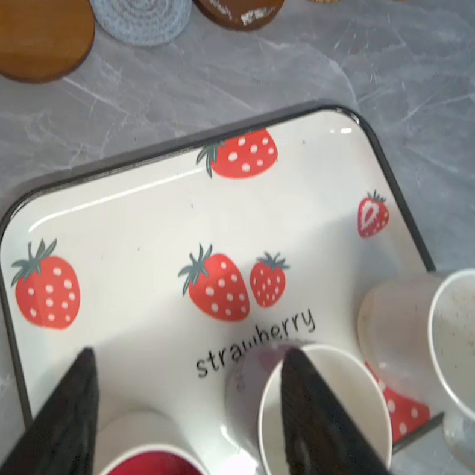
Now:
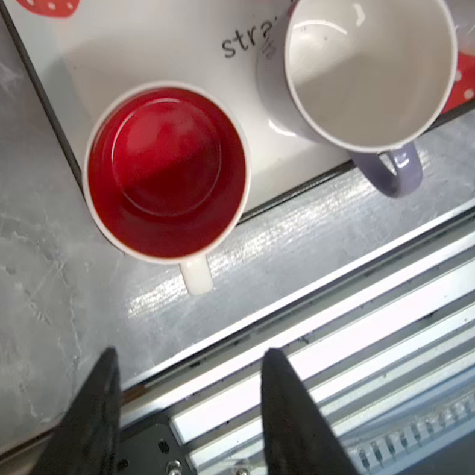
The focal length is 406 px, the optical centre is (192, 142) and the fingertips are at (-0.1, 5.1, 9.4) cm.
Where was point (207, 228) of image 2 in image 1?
out of view
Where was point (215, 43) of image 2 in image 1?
[190, 362]
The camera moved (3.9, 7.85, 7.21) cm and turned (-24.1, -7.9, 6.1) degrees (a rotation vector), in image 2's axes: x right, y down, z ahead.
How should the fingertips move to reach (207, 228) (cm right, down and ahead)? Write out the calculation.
Match in image 1: out of view, so can't triangulate
Depth by eye: about 23.5 cm
Right of the camera: about 0.9 cm
Down from the camera: about 4.7 cm
Offset = (right, down, depth) - fingertips = (0.9, 4.7, 23.5) - (-0.1, 5.1, 9.4) = (1.0, -0.4, 14.1) cm
If I closed now, would that point be between the fingertips? no
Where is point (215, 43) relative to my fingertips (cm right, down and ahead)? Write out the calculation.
Match in image 1: (190, 362)
Lens distortion: small, but non-square pixels can throw off triangulation
Depth by eye: about 27.8 cm
Right of the camera: about 1.6 cm
Down from the camera: about -6.3 cm
Offset = (right, down, depth) - fingertips = (1.6, -6.3, 27.8) - (-0.1, 5.1, 9.4) = (1.7, -11.4, 18.4) cm
If I closed now, would that point be between the fingertips? no
